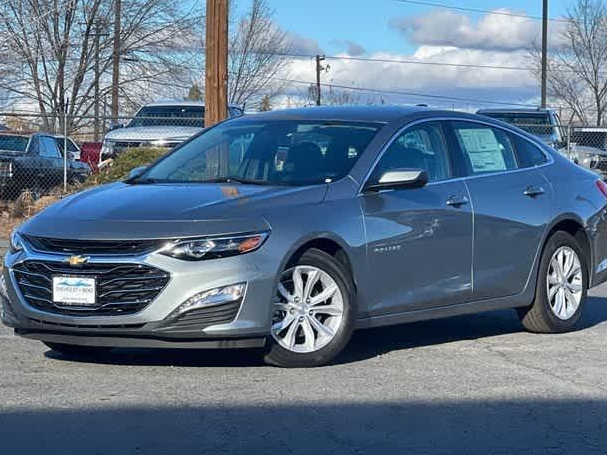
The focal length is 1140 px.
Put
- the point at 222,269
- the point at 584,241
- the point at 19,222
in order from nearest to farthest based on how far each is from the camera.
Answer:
the point at 222,269
the point at 584,241
the point at 19,222

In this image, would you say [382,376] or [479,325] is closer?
[382,376]

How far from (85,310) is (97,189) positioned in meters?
1.22

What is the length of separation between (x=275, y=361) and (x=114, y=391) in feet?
3.49

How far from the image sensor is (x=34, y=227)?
22.5 feet

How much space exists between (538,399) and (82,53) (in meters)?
26.9

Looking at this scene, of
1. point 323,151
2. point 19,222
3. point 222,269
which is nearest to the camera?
point 222,269

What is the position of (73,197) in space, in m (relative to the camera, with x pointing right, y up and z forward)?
(-1.48, 0.19, 7.30)

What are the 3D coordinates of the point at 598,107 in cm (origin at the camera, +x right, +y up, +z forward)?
(1233, 502, 4759)

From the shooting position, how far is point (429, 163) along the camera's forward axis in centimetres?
788

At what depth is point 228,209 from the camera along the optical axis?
21.9 feet

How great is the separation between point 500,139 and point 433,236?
1.37 m

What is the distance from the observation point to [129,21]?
3186cm

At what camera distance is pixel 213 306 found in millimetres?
6403

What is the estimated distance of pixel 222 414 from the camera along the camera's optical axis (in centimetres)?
573

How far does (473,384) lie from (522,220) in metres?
1.99

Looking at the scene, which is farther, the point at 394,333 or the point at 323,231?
the point at 394,333

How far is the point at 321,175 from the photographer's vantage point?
734 centimetres

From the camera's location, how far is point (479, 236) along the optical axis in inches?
311

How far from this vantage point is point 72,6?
98.9 feet

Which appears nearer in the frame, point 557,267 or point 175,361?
point 175,361

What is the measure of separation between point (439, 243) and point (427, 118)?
957mm

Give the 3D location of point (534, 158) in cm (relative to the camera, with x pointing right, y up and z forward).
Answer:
(178, 53, 876)
